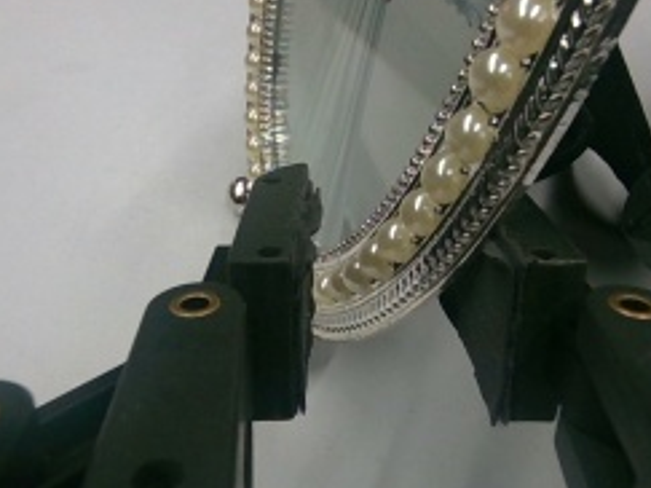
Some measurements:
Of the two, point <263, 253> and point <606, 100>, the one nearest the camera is point <263, 253>.
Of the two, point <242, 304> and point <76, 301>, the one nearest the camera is point <242, 304>.
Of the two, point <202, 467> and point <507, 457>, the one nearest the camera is point <202, 467>.
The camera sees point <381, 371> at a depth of 15 centimetres.
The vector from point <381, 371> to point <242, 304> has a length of 8 centimetres.
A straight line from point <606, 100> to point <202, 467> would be 13 centimetres long.
